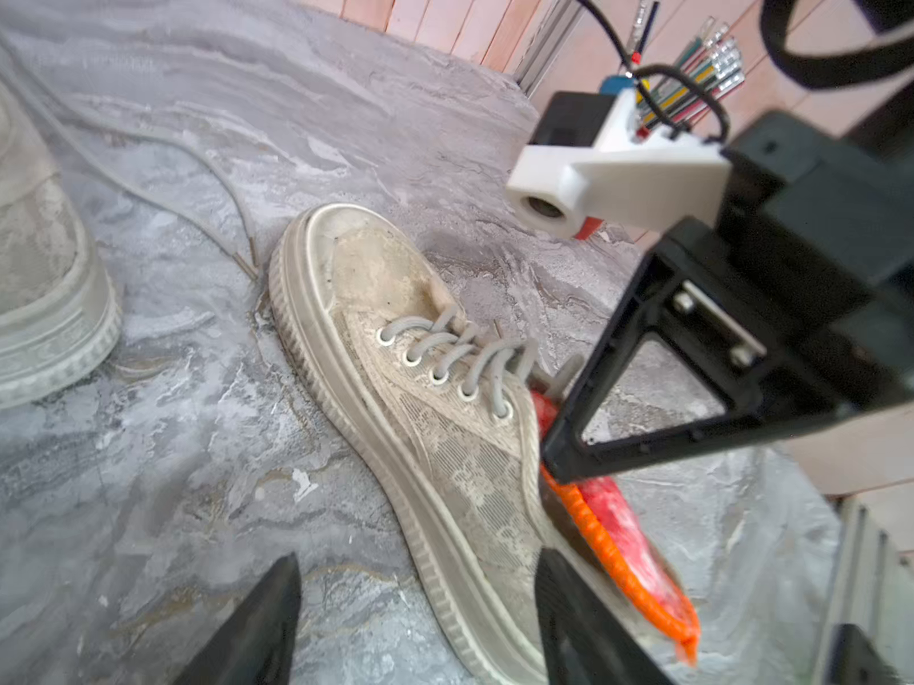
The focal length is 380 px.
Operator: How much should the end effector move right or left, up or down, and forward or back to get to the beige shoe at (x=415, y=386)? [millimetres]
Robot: Left 1 millimetre, up 1 millimetre and forward 78 millimetres
